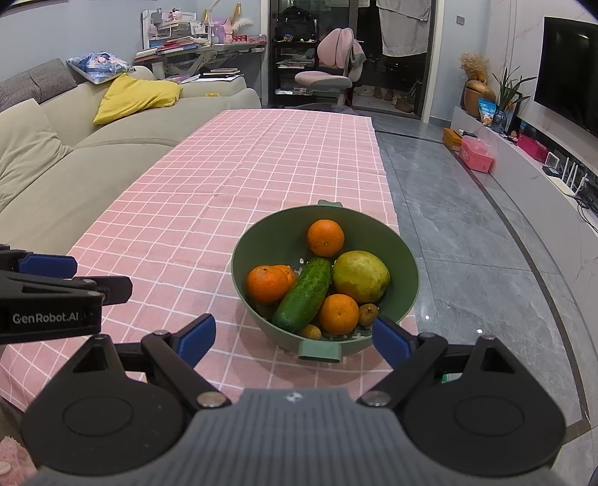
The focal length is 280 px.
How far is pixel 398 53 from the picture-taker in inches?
100.62

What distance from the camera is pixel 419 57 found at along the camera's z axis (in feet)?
8.23

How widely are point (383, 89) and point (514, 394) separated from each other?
4.19 meters

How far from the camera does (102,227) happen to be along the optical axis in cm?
44.8

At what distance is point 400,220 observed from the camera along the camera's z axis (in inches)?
47.00

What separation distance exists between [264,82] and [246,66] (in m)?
0.26

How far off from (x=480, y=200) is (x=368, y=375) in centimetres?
154.1

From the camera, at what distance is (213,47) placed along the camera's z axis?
1412 millimetres

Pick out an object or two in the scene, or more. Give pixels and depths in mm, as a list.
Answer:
- pink chair [329, 76]: 1919 mm
- green colander bowl [405, 269]: 299 mm
- pink checked tablecloth [224, 194]: 522 mm
- yellow-green pear [360, 276]: 302 mm
- TV bench [530, 175]: 1186 mm
- cucumber [304, 295]: 270 mm

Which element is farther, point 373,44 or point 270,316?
point 373,44

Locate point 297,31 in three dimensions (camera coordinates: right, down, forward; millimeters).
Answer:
(7, -2116, 2080)

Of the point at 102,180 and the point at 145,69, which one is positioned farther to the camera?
the point at 145,69

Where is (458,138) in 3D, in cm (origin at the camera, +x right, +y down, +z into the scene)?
(131.6, -92.3, 186.5)

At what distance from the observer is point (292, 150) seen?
0.69 meters

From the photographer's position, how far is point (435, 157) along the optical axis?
179.8cm

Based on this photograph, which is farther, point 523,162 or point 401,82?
point 401,82

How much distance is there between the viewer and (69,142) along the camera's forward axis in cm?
88.4

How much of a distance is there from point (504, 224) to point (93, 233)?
168.9 centimetres
